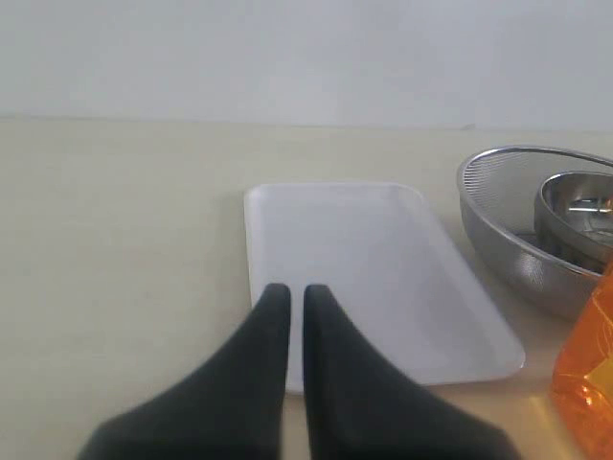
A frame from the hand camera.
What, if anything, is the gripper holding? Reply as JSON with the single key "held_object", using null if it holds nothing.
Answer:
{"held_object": null}
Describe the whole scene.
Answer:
A white rectangular tray lies on a light-coloured table, with a pale wall behind it. To the right is a metal mesh bowl with a smaller metal container inside it, and part of a shiny orange item shows at the edge. Two dark gripper fingers reach in from the bottom of the view.
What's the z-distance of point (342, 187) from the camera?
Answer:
About 52.9 cm.
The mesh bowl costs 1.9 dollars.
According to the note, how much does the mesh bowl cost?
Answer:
1.9 dollars
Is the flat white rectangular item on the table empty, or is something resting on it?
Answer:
It is empty, with nothing resting on it.
